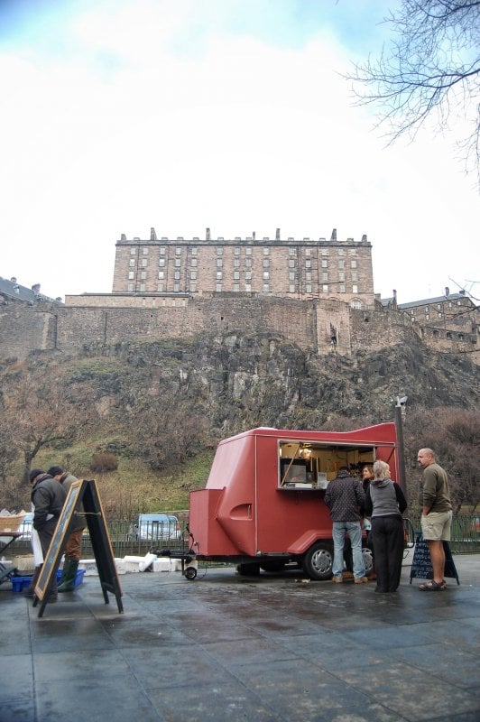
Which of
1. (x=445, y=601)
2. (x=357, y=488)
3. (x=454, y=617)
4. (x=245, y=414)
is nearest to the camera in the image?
(x=454, y=617)

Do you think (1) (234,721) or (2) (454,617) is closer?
(1) (234,721)

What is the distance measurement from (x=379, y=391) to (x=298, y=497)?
49213mm

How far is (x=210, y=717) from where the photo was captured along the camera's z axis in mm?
2863

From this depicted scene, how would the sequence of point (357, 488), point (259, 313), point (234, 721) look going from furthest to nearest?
point (259, 313) > point (357, 488) > point (234, 721)

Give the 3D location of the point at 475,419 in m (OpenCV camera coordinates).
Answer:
(16.35, 4.03, 39.19)

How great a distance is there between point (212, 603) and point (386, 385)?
2086 inches

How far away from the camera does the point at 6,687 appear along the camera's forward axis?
3240 millimetres

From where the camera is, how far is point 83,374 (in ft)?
182

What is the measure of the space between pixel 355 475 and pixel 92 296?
5976cm

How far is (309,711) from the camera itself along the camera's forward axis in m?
2.92

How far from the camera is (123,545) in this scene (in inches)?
605

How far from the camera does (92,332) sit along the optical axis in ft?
207

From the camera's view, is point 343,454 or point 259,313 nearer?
point 343,454

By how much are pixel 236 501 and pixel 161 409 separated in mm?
42252

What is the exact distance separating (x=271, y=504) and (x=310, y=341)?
2147 inches

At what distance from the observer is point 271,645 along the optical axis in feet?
13.7

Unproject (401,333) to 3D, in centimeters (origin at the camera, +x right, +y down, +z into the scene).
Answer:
(1829, -311, 6384)

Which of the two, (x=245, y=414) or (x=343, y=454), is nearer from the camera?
(x=343, y=454)

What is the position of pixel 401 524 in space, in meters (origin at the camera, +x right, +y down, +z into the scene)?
(2.08, 2.10, 7.26)

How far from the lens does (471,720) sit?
9.11 feet

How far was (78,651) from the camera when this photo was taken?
13.4ft

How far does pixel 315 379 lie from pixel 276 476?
156 feet
